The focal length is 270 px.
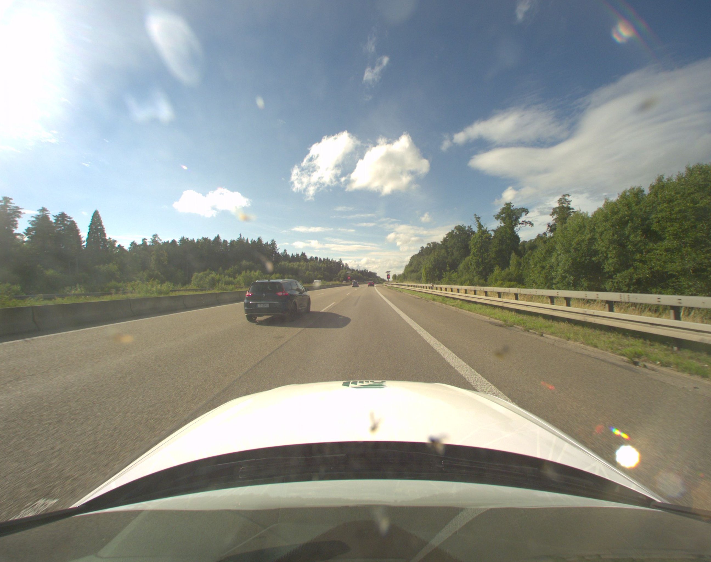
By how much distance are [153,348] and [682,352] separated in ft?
35.5

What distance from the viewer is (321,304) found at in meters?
18.4

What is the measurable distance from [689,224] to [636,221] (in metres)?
3.63

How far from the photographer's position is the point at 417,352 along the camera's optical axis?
5.60 metres

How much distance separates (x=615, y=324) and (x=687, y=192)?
25.3 meters

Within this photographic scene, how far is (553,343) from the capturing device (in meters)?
6.50

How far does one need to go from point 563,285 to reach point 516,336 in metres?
23.9

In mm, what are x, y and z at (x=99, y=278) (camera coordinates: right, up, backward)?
(-67442, 291, -68658)

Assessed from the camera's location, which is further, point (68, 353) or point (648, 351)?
point (68, 353)

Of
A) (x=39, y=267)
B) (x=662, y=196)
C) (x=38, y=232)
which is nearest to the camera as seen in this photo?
(x=662, y=196)

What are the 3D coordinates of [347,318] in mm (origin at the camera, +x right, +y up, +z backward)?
(-525, -1609, -11197)

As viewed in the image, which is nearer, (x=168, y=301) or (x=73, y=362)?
(x=73, y=362)

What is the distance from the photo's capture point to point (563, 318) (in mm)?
7990

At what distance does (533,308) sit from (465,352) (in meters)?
4.81

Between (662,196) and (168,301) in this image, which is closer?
(168,301)

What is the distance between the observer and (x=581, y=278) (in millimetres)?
24041

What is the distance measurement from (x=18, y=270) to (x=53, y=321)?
3039 inches

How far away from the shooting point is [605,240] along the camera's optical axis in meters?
21.5

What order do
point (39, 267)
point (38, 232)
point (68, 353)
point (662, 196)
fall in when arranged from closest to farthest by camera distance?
point (68, 353) < point (662, 196) < point (39, 267) < point (38, 232)

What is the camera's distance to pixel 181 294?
16.0 meters

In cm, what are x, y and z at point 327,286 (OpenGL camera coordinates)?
(-853, -168, -6935)

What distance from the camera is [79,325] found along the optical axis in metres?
9.85

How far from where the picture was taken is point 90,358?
5.48 meters
